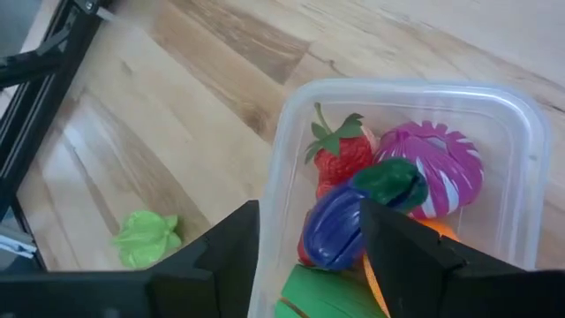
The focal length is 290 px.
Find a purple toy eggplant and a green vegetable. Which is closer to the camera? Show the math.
Purple toy eggplant: at (389, 182), depth: about 12.9 cm
Green vegetable: at (146, 238), depth: about 23.9 cm
Depths: 12.9 < 23.9
Answer: purple toy eggplant
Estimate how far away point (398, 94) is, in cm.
14.0
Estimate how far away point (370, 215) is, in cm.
9.4
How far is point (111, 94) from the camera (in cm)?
34.2
